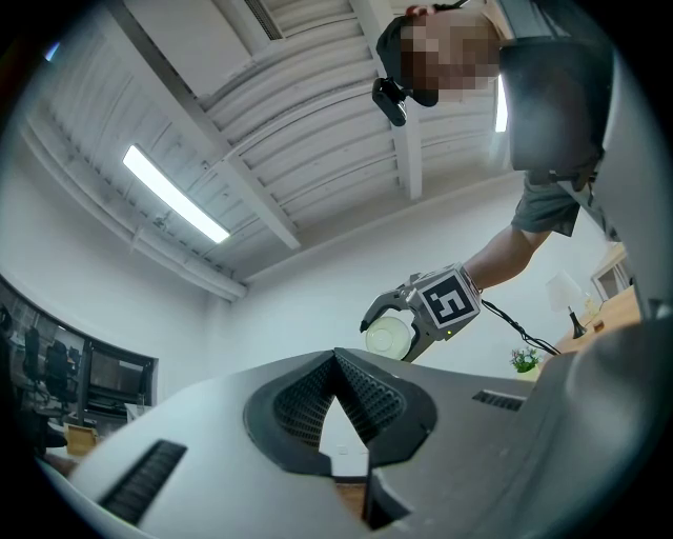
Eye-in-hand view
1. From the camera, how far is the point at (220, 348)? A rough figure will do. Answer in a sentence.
It's 1.6 metres away.
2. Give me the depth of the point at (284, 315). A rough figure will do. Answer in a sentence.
I'd estimate 1.6 metres.
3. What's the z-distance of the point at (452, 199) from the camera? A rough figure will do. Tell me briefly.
Around 1.5 metres.
